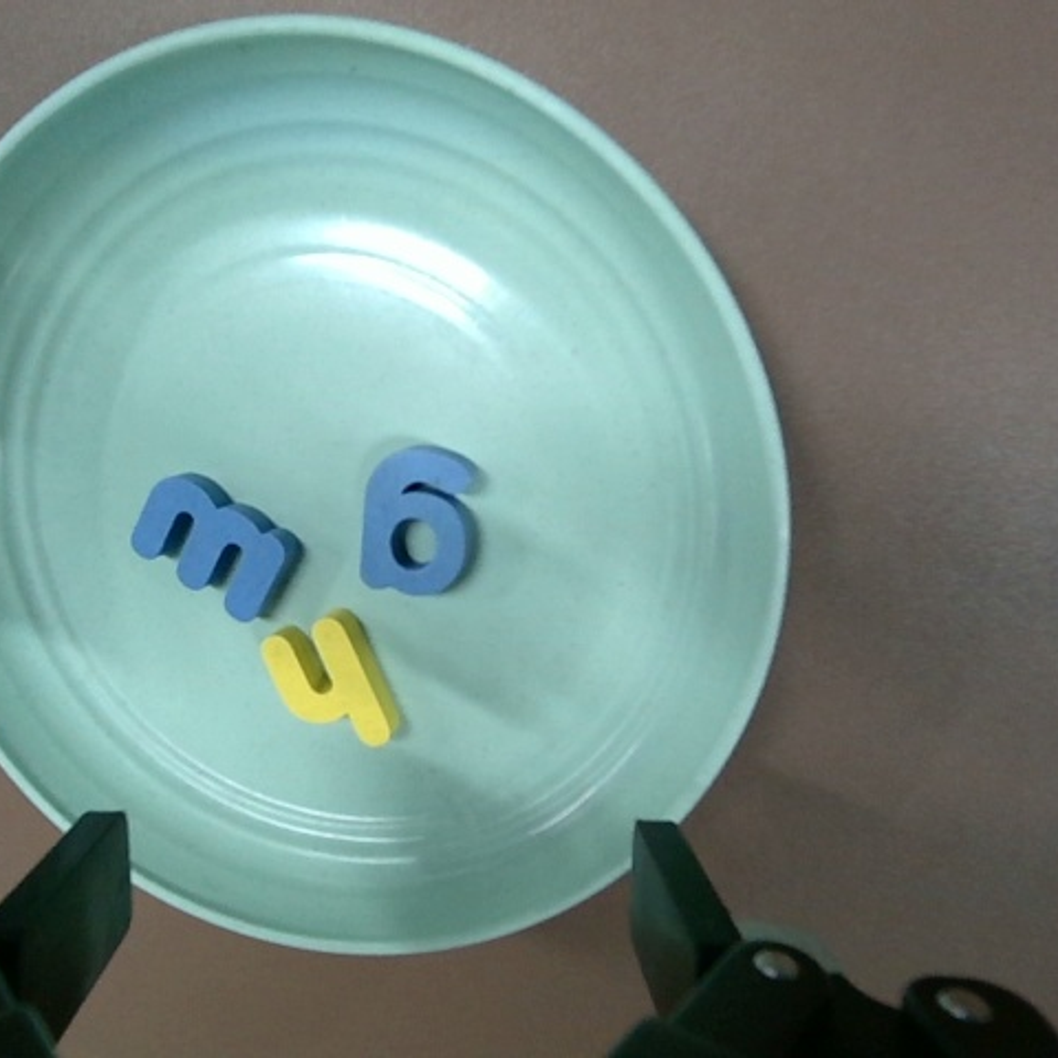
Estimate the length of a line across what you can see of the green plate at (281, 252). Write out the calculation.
Real span ≈ 19.4 cm
Edge pixels: (123, 57), (552, 914)
Span in the image = √((552 − 123)² + (914 − 57)²) = 958 px
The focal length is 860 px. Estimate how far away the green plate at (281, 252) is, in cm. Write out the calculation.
Depth = focal length × real span / span in the image = 860 × 19.4 / 958 = 17.4 cm
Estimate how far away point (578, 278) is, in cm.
17.1
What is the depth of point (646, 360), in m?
0.171
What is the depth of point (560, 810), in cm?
19.3
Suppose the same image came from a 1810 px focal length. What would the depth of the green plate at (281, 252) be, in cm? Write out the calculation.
Depth = focal length × real span / span in the image = 1810 × 19.4 / 958 = 36.7 cm
